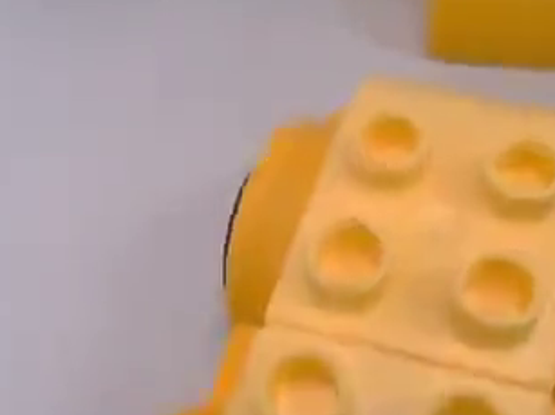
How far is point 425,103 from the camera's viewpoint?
0.09 m

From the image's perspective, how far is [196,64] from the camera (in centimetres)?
15.8

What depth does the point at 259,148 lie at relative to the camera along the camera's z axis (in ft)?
0.47

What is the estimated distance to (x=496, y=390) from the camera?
68 millimetres

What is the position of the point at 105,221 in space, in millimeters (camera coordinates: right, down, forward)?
(-32, 3, 138)

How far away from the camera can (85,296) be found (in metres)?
0.13

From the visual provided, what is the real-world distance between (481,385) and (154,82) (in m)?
0.11

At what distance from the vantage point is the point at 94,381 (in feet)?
0.39

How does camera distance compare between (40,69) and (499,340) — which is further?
(40,69)

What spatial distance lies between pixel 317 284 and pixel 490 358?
20 mm

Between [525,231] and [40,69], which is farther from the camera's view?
[40,69]

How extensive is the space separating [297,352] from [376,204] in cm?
2.1

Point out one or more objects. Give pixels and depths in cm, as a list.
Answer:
- loose block [514,11]: 13.8 cm

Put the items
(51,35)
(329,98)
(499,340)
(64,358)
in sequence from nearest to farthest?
(499,340) < (64,358) < (329,98) < (51,35)

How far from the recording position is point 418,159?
8.3 centimetres

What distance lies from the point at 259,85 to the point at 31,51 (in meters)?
0.05

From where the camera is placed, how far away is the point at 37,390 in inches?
4.71

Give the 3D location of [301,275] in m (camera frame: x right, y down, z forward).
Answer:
(0.003, 0.008, 0.079)
